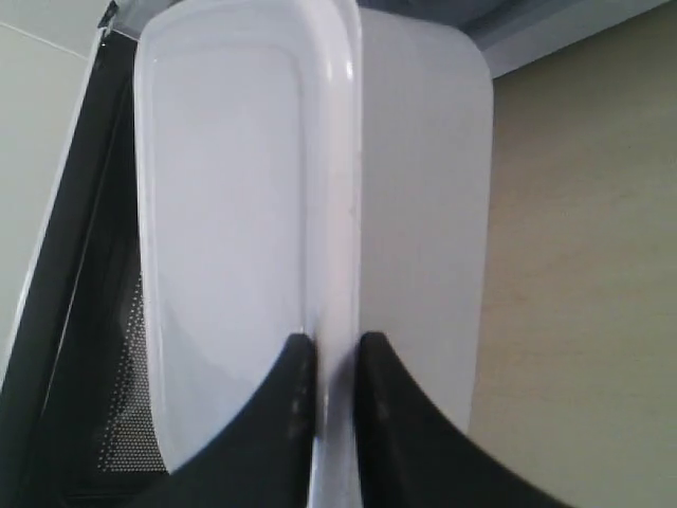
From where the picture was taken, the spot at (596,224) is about 322 mm away.
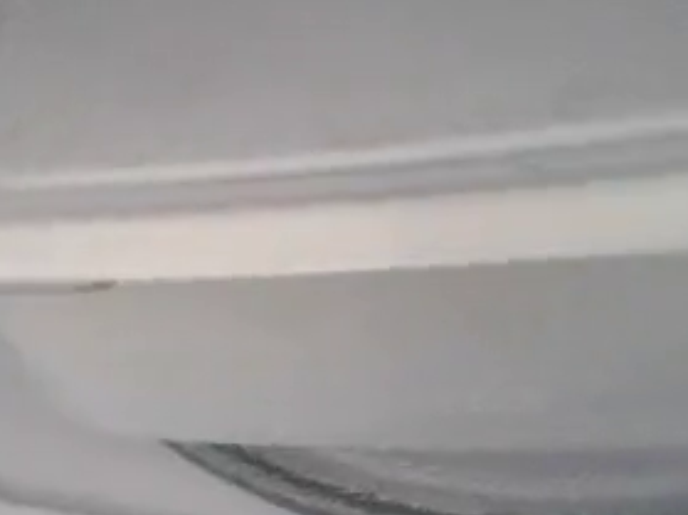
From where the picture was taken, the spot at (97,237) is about 183 mm away.
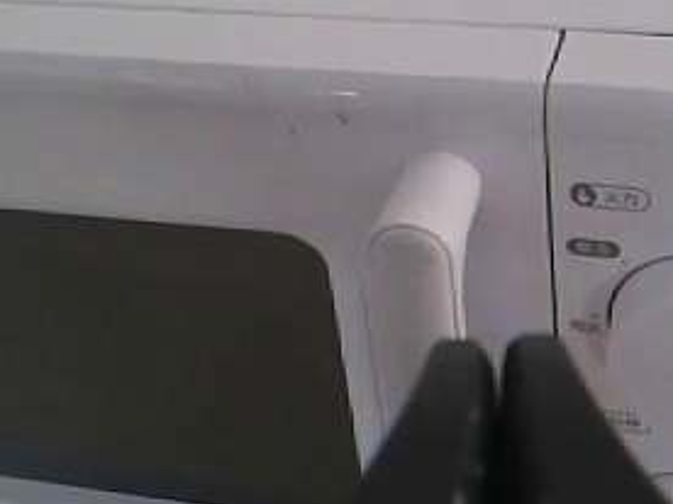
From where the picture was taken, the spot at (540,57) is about 284 mm away.
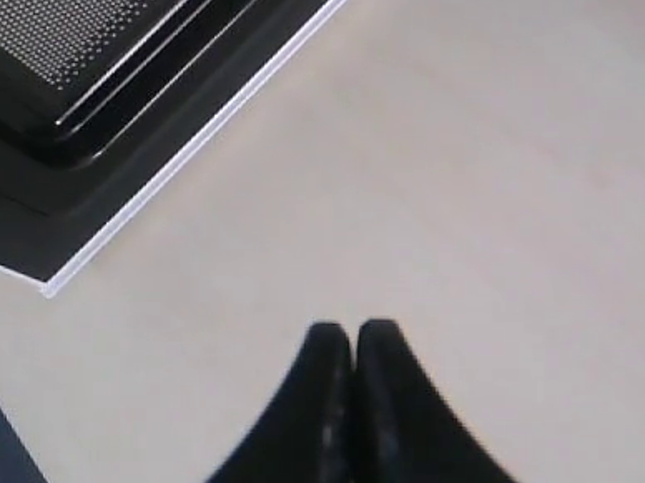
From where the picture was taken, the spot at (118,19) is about 331 mm away.
